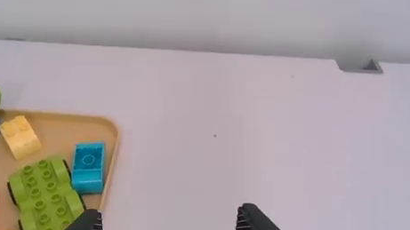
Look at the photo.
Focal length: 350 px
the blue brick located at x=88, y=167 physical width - 3.3 centimetres
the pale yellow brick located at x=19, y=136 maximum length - 5.0 centimetres
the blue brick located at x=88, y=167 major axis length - 5.6 centimetres
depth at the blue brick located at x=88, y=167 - 36.9 centimetres
